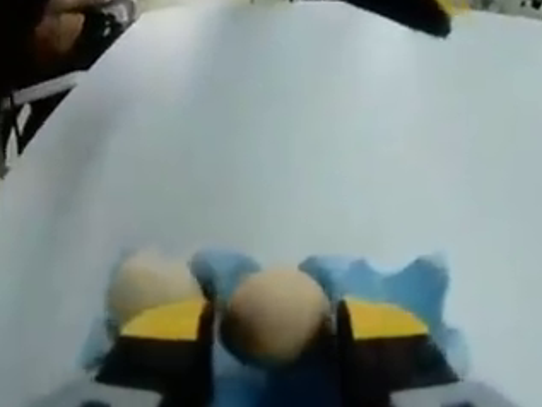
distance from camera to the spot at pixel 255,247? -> 7.3 in
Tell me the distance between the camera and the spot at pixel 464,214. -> 7.3 in
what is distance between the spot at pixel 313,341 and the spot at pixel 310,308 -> 0.5 in
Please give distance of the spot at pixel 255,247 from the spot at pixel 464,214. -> 4.7 in
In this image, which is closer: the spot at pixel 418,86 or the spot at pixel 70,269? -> the spot at pixel 70,269
